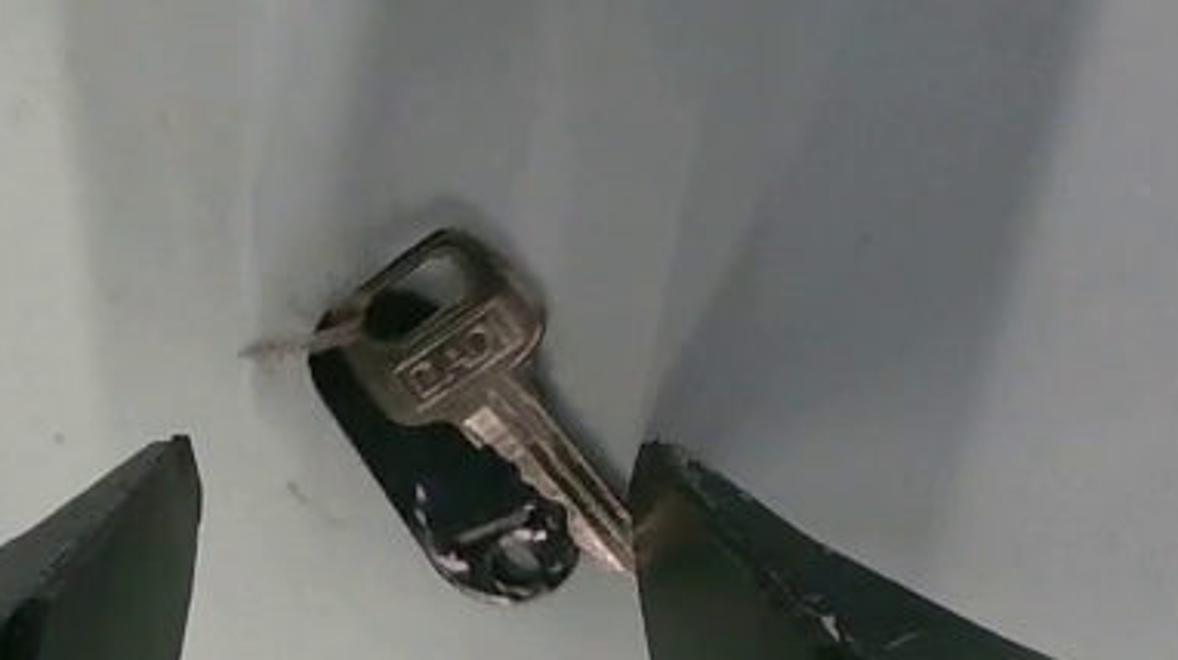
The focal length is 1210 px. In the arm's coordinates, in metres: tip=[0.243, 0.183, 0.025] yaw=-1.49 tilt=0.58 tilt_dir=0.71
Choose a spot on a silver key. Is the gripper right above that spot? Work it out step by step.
Silver key: pixel (461, 368)
Spot straight below the gripper: (432, 442)
Error right in the picture ≈ 0.004 m
Error up in the picture ≈ 0.012 m
Picture right, in the arm's axes = (cos(yaw), sin(yaw)) = (cos(-1.49), sin(-1.49)) = (0.081, -0.997)
Picture up, in the arm's axes = (-sin(yaw), cos(yaw)) = (0.997, 0.081)
Move = error right × picture right + error up × picture up = 0.004 × (0.081, -0.997) + 0.012 × (0.997, 0.081) = (0.012, -0.003) m
Target = tip + move = (0.243, 0.183) + (0.012, -0.003) = (0.255, 0.180) m
Distance to move = √(0.012² + (-0.003)²) = 0.012 m
Lined up (within 0.02 m)? 0.012 < 0.02, so yes
